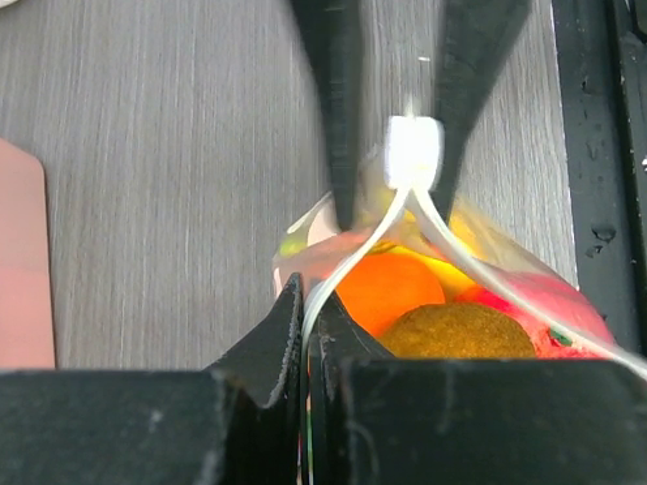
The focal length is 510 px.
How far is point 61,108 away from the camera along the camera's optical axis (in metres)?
0.44

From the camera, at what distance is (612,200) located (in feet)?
1.18

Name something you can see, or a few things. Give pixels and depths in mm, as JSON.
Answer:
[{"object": "zipper", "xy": [412, 149], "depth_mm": 115}]

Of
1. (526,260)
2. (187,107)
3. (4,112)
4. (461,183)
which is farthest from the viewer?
(4,112)

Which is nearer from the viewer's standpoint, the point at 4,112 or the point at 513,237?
the point at 513,237

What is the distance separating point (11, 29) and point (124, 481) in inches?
22.01

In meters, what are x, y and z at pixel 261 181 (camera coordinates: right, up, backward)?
(-0.048, 0.047, -0.395)

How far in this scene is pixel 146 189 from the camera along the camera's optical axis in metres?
0.41

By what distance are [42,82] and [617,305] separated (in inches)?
19.64

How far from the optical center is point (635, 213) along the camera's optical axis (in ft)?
1.14

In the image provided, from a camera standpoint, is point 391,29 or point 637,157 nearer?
point 637,157

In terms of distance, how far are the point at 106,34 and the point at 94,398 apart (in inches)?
19.21

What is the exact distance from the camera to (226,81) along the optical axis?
41.4 centimetres

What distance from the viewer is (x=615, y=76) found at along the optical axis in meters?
0.37

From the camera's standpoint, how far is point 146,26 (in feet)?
1.43

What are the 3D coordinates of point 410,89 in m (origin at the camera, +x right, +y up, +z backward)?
(0.066, 0.116, -0.385)

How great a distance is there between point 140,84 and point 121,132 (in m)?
0.04

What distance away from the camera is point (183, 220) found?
40.2 cm
